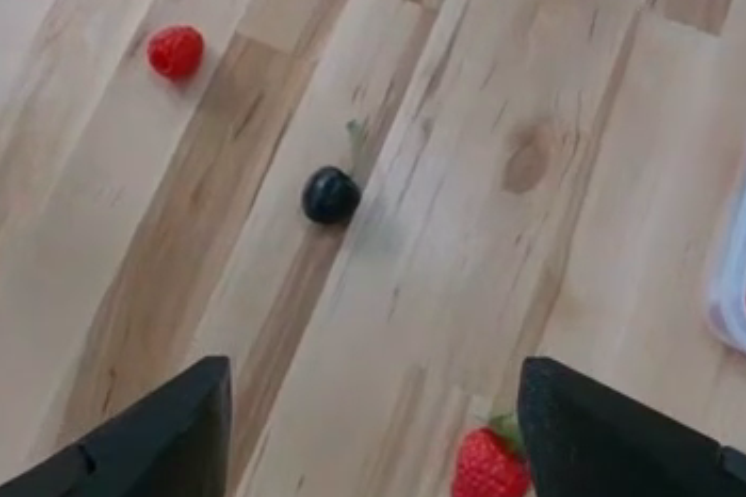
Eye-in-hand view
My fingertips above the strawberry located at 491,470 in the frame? yes
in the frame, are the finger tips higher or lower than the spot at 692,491 higher
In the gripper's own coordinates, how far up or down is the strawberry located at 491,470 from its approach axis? down 0.109 m
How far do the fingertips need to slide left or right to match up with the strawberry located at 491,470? right 0.054 m
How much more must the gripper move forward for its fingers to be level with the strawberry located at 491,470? around 0.130 m
